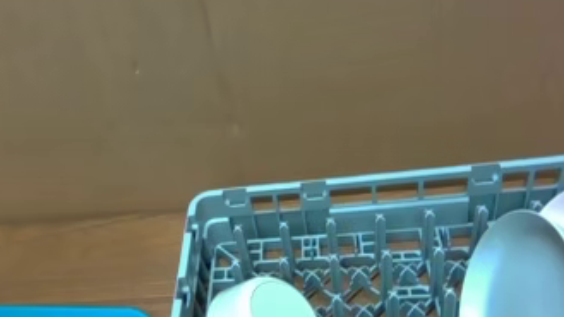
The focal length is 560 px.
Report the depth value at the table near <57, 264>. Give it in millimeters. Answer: Approx. 763 mm
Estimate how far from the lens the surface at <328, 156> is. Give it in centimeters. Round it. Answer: Approx. 76 cm
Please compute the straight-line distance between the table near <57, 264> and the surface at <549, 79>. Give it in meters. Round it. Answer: Approx. 0.67 m
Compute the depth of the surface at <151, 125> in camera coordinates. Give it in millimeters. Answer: Approx. 726 mm
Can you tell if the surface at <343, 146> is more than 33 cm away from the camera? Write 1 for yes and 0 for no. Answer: 1
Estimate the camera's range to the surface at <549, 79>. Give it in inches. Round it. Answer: Approx. 27 in
